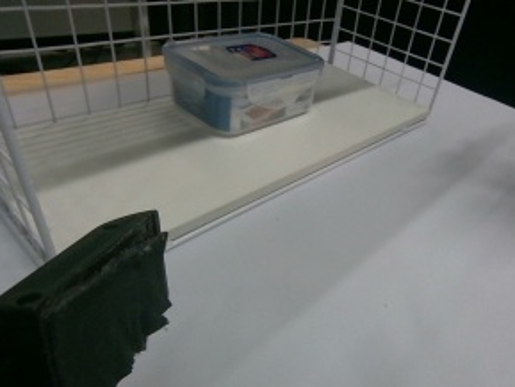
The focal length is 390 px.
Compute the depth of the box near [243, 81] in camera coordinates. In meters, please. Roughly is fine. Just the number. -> 0.29
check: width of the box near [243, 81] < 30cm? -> yes
